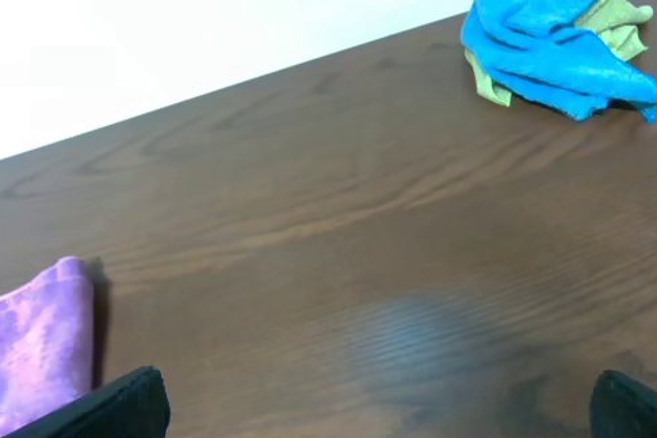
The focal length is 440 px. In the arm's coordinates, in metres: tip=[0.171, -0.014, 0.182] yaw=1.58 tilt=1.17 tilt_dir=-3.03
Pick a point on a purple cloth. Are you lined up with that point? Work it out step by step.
Purple cloth: pixel (25, 354)
Going straight down, the gripper lands: below the picture
Offset right in the picture ~ -0.324 m
Offset up in the picture ~ 0.125 m
Picture right, in the arm's axes = (cos(yaw), sin(yaw)) = (cos(1.58), sin(1.58)) = (-0.009, 1.000)
Picture up, in the arm's axes = (-sin(yaw), cos(yaw)) = (-1.000, -0.009)
Move = offset right * picture right + offset up * picture up = -0.324 * (-0.009, 1.000) + 0.125 * (-1.000, -0.009) = (-0.122, -0.325) m
Goal = tip + move = (0.171, -0.014) + (-0.122, -0.325) = (0.049, -0.339) m
Length of the move = sqrt((-0.122)**2 + (-0.325)**2) = 0.347 m
Lined up (within 0.02 m)? 0.347 >= 0.02, so no
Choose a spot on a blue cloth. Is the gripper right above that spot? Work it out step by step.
Blue cloth: pixel (554, 54)
Going straight down, the gripper lands: below the picture
Offset right in the picture ~ 0.145 m
Offset up in the picture ~ 0.386 m
Picture right, in the arm's axes = (cos(yaw), sin(yaw)) = (cos(1.58), sin(1.58)) = (-0.009, 1.000)
Picture up, in the arm's axes = (-sin(yaw), cos(yaw)) = (-1.000, -0.009)
Move = offset right * picture right + offset up * picture up = 0.145 * (-0.009, 1.000) + 0.386 * (-1.000, -0.009) = (-0.387, 0.142) m
Goal = tip + move = (0.171, -0.014) + (-0.387, 0.142) = (-0.216, 0.128) m
Length of the move = sqrt((-0.387)**2 + 0.142**2) = 0.412 m
Lined up (within 0.02 m)? 0.412 >= 0.02, so no
